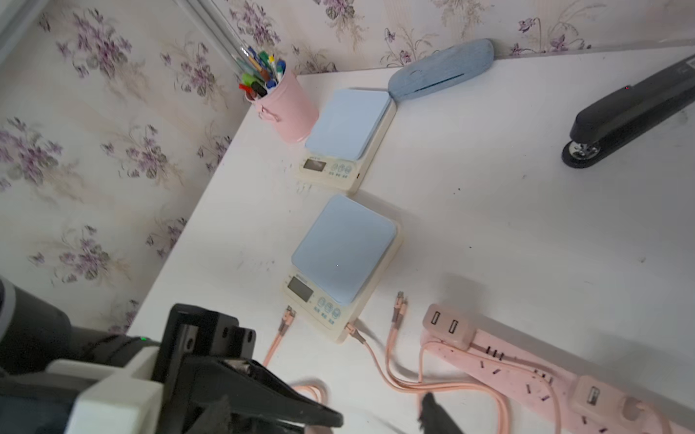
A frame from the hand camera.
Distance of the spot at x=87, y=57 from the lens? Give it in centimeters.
58.1 centimeters
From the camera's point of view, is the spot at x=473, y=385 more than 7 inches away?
Yes
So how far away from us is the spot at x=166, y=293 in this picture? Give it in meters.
0.640 meters
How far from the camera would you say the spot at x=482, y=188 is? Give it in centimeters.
44.7 centimeters
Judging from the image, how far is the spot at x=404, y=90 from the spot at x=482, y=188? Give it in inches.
8.2 inches
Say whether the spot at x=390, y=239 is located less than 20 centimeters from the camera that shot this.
No
